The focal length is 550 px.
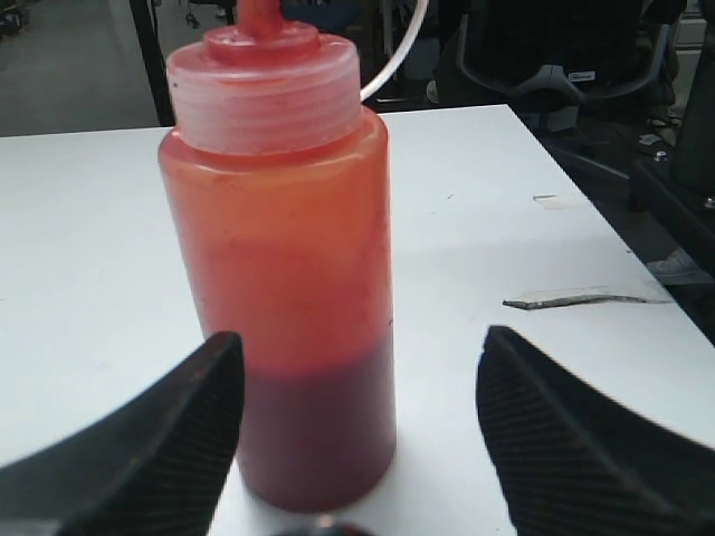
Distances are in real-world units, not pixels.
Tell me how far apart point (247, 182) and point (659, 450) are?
0.106m

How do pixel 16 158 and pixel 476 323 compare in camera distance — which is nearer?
pixel 476 323

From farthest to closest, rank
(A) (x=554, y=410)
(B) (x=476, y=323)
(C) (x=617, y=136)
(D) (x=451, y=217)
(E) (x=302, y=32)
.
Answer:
(C) (x=617, y=136) > (D) (x=451, y=217) > (B) (x=476, y=323) > (E) (x=302, y=32) > (A) (x=554, y=410)

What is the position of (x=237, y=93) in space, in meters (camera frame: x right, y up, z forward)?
(-0.029, 0.037, 0.137)

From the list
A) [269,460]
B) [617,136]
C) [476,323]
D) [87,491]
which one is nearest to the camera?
[87,491]

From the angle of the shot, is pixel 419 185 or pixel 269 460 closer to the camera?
pixel 269 460

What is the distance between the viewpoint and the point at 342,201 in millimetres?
150

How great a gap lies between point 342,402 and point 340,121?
0.314 ft

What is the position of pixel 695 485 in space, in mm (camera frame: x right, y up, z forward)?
(41, -29, 67)

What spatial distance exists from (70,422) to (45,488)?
224mm

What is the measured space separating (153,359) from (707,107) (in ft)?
1.199

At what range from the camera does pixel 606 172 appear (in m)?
1.781

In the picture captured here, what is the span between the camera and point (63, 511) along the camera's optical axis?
0.061 meters

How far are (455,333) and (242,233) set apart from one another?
0.183m

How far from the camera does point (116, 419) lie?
8.2 centimetres

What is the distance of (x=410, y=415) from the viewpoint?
25.6 centimetres

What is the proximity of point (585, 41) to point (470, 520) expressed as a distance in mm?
1543

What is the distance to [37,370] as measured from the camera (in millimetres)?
290

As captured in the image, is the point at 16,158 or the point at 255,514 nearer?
the point at 255,514

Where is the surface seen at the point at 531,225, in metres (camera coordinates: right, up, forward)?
(0.126, 0.013, 0.396)

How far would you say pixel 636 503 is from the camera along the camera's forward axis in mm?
67

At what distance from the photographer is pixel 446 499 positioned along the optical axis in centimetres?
22.0

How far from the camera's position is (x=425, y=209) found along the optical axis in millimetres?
422
